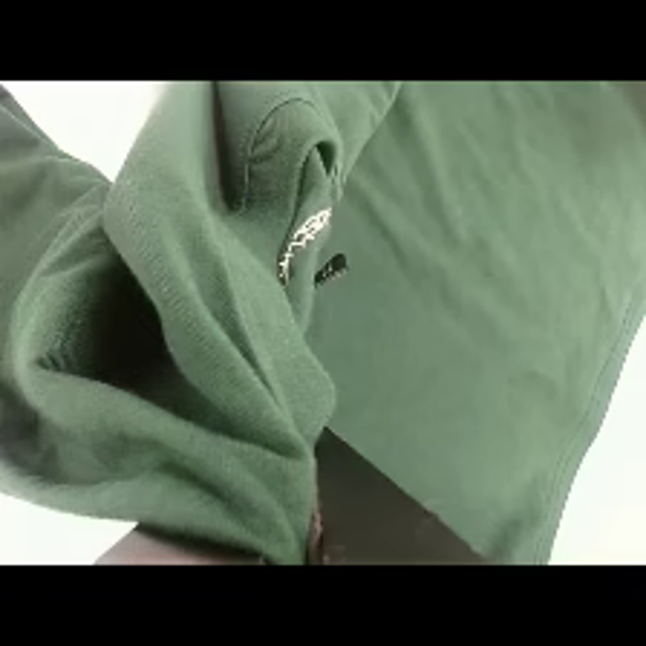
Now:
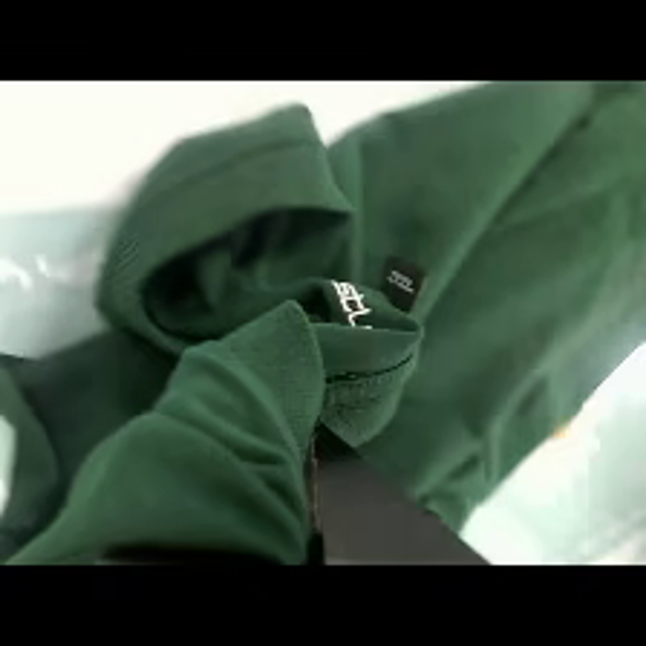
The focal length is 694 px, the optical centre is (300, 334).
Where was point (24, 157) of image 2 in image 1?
out of view
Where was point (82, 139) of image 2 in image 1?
out of view
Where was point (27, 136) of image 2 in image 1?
out of view
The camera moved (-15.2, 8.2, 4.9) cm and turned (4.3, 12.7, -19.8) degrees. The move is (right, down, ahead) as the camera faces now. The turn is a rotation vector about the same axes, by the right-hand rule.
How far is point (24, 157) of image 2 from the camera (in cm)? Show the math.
Match in image 1: out of view, so can't triangulate
Estimated depth ≈ 19.8 cm
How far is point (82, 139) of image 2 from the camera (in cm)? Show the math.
Match in image 1: out of view, so can't triangulate
Estimated depth ≈ 20.7 cm
